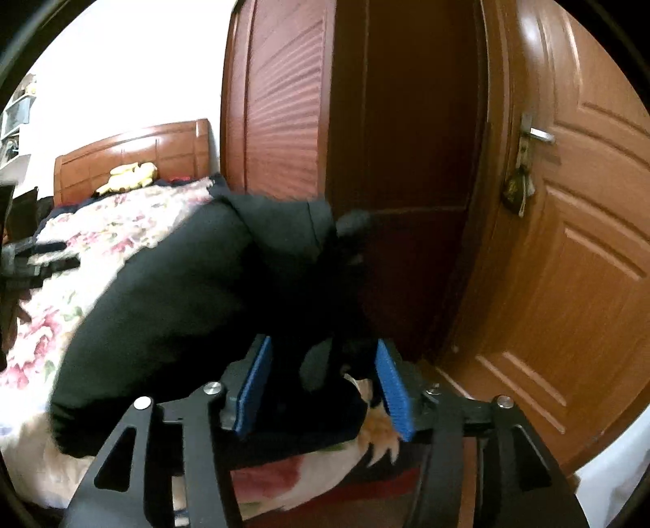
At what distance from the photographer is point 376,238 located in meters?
0.530

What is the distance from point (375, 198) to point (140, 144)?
1981 millimetres

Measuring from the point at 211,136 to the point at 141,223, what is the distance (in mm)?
1403

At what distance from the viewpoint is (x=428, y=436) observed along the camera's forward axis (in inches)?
2.25

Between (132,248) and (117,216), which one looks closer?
(132,248)

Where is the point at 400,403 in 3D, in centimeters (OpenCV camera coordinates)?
(2.6, 4.6, 7.4)

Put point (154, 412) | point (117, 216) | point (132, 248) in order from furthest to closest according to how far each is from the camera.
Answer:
point (117, 216)
point (132, 248)
point (154, 412)

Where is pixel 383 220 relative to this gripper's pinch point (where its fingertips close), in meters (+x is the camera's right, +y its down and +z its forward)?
(0.129, -0.141, 0.393)

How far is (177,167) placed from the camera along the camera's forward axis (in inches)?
64.57

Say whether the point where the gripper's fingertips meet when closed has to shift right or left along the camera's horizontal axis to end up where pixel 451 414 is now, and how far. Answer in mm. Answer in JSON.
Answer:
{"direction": "right", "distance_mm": 37}

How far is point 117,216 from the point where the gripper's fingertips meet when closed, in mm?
1327

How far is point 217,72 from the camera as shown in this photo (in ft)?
4.979

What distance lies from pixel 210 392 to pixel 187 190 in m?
1.529

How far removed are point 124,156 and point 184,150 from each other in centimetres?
52.9

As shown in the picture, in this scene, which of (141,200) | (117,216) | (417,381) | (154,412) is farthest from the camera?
(141,200)

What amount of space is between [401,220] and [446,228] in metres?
0.192

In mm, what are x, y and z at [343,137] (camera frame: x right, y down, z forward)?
(37, -238, 410)

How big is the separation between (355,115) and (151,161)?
1.874m

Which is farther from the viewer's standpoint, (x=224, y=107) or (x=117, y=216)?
(x=224, y=107)

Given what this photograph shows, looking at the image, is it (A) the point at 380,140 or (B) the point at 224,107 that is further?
(B) the point at 224,107

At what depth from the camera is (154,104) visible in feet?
4.476

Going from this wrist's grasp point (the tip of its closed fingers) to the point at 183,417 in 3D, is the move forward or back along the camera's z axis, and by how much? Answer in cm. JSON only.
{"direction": "back", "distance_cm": 7.1}

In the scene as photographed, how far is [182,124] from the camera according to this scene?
155.7cm

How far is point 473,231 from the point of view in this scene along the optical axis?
679 millimetres

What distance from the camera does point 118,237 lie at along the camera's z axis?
2.154 ft

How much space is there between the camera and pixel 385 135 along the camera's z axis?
1.445ft

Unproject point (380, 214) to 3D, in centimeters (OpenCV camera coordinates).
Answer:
(12.3, -11.6, 51.4)
